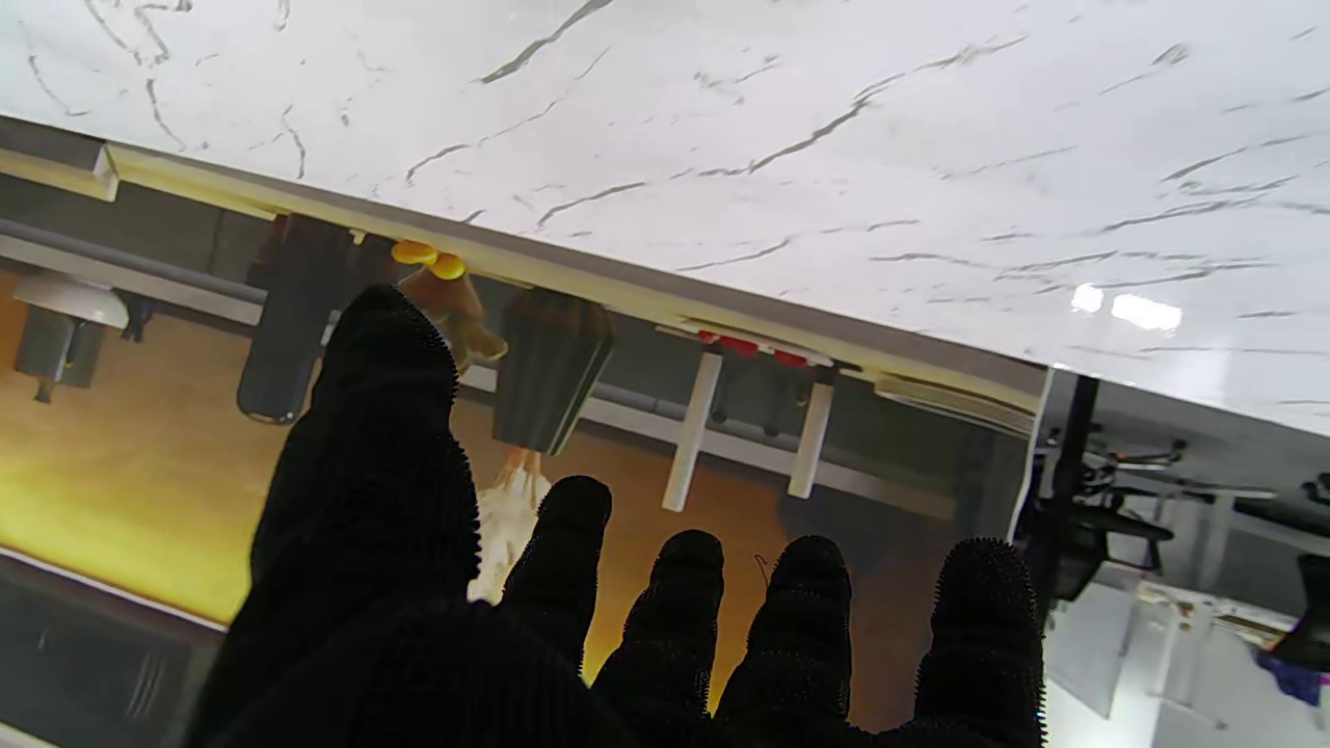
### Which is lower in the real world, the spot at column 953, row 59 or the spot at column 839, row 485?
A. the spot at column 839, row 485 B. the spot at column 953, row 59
B

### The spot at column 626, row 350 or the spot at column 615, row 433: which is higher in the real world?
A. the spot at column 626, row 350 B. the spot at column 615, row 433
B

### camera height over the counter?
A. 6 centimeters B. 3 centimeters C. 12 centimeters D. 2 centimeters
C

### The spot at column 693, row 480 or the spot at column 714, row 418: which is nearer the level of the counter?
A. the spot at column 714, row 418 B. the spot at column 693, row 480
A

